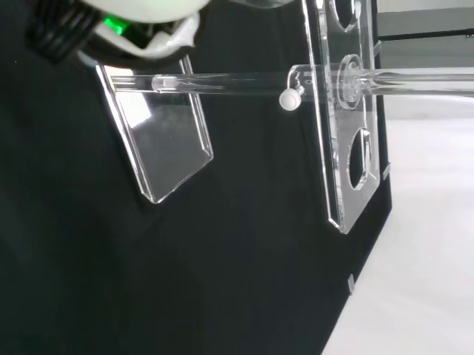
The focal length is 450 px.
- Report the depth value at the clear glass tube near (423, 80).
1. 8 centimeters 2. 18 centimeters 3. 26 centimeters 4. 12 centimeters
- 3
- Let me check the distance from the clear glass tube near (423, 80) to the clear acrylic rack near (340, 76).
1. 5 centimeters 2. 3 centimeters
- 1
